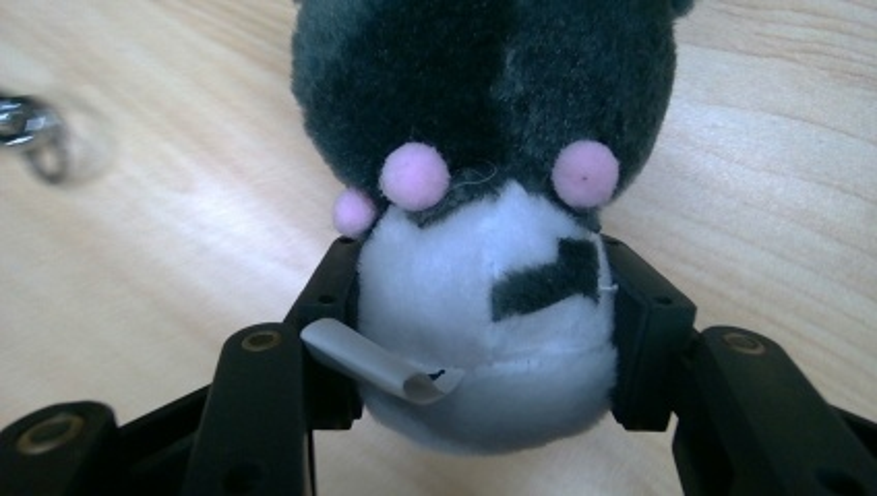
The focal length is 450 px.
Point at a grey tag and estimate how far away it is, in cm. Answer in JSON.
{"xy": [377, 362], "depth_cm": 7.0}
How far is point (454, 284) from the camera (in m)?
0.074
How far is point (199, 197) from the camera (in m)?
0.155
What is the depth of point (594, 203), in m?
0.075
